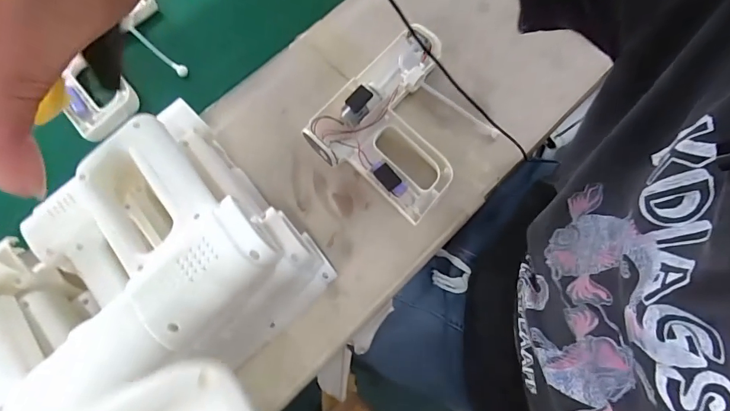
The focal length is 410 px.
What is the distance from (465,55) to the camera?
55.7cm

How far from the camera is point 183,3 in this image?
0.615m

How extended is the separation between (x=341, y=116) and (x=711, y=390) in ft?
1.371

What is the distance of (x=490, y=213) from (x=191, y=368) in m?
0.559

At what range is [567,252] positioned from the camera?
1.312 feet

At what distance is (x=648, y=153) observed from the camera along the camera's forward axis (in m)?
0.298

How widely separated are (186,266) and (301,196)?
22.0 cm

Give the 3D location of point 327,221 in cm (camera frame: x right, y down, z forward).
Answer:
(-4.5, 1.9, 49.8)

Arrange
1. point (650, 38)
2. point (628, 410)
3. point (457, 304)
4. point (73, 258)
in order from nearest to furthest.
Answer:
point (650, 38)
point (628, 410)
point (73, 258)
point (457, 304)

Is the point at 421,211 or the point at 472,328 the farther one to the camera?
the point at 472,328

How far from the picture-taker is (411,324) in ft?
2.055

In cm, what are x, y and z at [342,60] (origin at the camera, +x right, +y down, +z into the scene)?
(-3.2, -21.0, 58.4)

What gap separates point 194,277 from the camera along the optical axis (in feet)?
0.996

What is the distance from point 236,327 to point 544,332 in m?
0.300

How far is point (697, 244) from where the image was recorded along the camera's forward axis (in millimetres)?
242

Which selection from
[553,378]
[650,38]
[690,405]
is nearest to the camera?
[690,405]

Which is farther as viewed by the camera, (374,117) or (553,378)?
(374,117)

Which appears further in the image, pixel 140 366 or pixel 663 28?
pixel 140 366

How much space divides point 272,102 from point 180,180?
0.230 m

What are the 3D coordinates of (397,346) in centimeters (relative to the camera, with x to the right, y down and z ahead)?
(4.9, 21.2, 62.4)

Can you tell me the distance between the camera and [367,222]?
0.502 metres

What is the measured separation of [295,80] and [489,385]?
0.476m

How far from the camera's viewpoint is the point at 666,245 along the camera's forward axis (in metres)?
0.266
